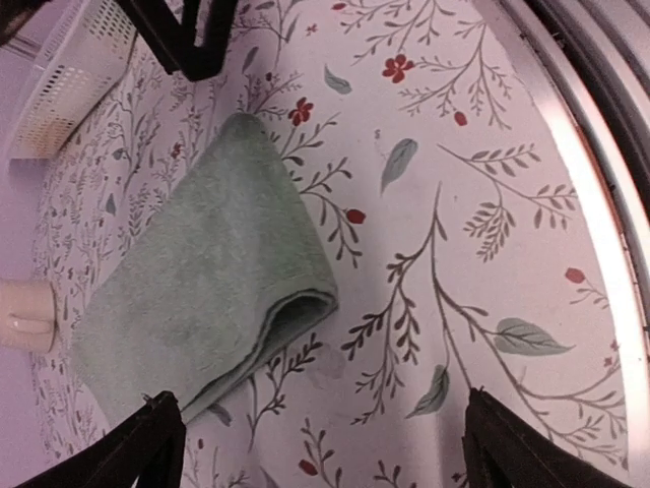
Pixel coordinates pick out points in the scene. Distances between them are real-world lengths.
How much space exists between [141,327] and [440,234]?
0.640 feet

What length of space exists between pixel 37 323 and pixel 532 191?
0.51 m

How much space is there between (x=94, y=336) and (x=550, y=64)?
0.35 metres

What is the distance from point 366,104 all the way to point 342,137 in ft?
0.07

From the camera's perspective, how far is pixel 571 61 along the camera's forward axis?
124 mm

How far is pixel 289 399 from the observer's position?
0.17 metres

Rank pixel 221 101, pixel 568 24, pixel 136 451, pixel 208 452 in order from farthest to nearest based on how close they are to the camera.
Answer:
pixel 221 101 > pixel 208 452 > pixel 568 24 > pixel 136 451

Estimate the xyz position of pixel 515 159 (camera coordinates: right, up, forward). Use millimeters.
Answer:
(84, 35, 133)

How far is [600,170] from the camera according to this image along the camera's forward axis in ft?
0.37

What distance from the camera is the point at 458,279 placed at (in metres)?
0.14

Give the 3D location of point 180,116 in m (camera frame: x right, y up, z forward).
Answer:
(-0.122, 0.105, 0.268)

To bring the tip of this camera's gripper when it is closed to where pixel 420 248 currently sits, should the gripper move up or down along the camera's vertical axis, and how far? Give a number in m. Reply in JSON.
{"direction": "up", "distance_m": 0.048}

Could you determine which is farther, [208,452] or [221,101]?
[221,101]

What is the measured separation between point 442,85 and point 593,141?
0.08 meters

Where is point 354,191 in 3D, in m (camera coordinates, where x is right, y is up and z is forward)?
(0.016, 0.024, 0.170)

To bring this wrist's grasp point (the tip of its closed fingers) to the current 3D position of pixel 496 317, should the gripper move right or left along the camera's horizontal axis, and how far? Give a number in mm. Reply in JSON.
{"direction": "right", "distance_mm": 70}

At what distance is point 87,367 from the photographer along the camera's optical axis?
0.756ft

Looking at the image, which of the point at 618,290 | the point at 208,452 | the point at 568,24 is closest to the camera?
the point at 618,290

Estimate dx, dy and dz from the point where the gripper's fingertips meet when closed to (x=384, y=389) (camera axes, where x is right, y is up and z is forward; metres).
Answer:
(0.028, -0.016, 0.050)

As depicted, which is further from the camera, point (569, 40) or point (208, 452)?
point (208, 452)

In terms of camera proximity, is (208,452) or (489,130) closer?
(489,130)

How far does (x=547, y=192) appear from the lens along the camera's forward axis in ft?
0.41

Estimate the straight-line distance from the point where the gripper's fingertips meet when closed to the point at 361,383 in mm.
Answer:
61

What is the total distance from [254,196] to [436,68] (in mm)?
116

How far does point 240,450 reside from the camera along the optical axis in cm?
17.6

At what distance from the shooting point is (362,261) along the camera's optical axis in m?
0.16

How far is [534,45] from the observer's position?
0.13m
